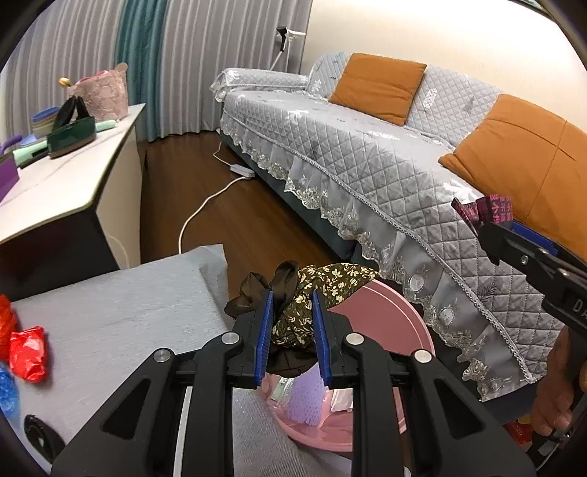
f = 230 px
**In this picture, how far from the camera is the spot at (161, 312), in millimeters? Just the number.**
196

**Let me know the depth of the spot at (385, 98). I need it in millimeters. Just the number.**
913

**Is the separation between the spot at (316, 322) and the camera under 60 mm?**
nope

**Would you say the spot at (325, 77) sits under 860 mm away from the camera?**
nope

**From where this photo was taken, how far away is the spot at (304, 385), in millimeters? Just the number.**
395

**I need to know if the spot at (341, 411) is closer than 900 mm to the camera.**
yep

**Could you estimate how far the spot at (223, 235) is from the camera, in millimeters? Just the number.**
772

